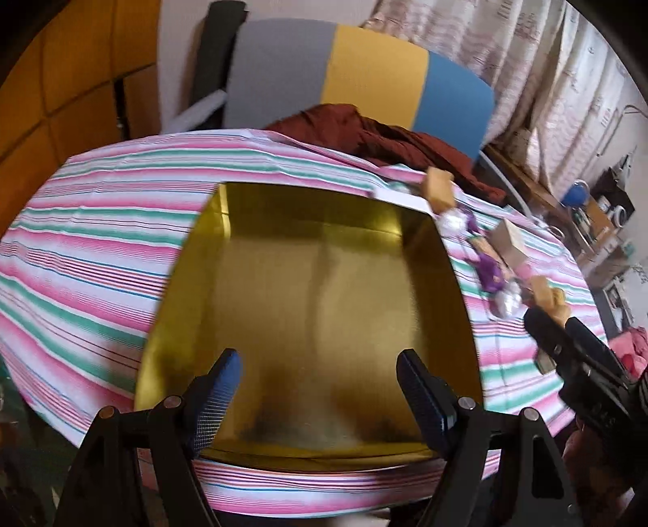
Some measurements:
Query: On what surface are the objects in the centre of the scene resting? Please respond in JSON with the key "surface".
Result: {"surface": "a table covered with a striped cloth in pink, white and green"}
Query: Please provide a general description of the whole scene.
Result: A large, empty, shiny container lies in the middle of a covered table, with a cluster of small items to its right. Black robotic gripper parts reach in from the lower edge and the right side. Behind the table are a chair back with grey, yellow and blue sections, a dark reddish-brown cloth and a light curtain.
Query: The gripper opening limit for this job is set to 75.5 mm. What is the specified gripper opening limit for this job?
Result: 75.5 mm
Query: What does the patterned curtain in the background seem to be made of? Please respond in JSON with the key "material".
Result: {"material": "fabric"}
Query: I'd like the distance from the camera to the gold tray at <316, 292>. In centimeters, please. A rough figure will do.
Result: 26cm
